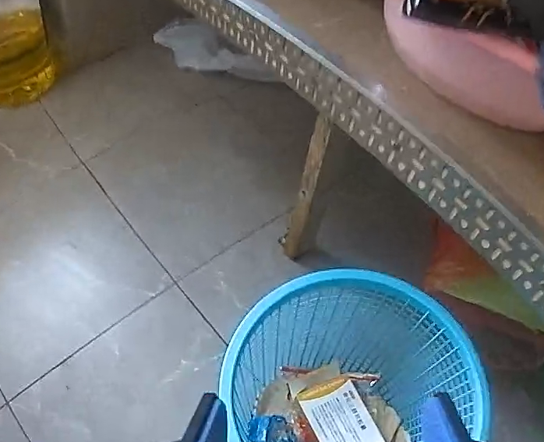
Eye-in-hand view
I want to know how far the pink basin is from the camera. (Unit: millimeters) Number only. Answer: 317
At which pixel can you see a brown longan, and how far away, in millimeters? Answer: not in the image
How far is the spot at pixel column 196, row 359 from where the picture was taken? (Unit: millimeters) Number only. Answer: 608
Point to an oil bottle, then give the depth in millimeters. Answer: column 8, row 40, 771 mm
